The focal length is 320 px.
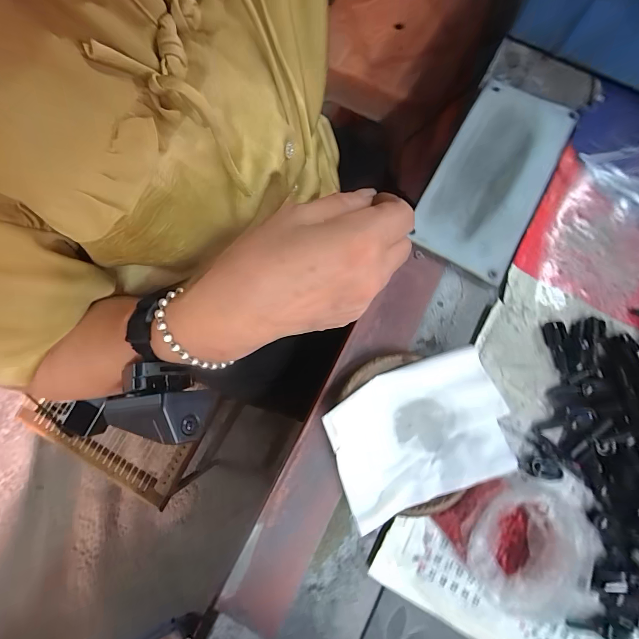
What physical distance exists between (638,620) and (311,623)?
9.17 inches

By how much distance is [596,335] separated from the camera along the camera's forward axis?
0.263 metres

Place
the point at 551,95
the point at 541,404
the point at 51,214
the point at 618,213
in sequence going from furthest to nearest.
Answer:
the point at 551,95, the point at 618,213, the point at 541,404, the point at 51,214

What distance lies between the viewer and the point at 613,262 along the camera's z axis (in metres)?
0.287

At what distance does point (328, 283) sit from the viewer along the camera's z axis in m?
0.160

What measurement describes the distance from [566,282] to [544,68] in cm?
23.9

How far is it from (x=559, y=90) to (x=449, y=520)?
16.83 inches

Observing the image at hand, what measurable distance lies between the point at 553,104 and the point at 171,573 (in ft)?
3.843

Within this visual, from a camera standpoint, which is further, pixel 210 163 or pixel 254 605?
pixel 254 605

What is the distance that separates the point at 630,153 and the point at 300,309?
38.4 centimetres

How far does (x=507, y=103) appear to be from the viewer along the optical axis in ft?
1.045

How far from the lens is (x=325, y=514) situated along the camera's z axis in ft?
0.789

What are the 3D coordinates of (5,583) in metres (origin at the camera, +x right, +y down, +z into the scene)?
(-0.785, 0.662, 0.790)

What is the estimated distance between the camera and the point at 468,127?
311 millimetres

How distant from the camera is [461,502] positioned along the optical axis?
23.1cm

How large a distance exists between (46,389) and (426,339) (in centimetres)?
29.3

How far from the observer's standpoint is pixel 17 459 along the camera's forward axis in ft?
2.847

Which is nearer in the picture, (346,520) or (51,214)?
(51,214)

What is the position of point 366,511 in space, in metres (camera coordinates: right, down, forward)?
(0.033, 0.136, 0.223)

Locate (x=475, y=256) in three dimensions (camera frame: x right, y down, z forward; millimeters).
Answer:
(139, -57, 281)

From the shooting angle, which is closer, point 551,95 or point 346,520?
point 346,520

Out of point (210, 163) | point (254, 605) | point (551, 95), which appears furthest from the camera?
point (551, 95)

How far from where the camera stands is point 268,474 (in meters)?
0.837
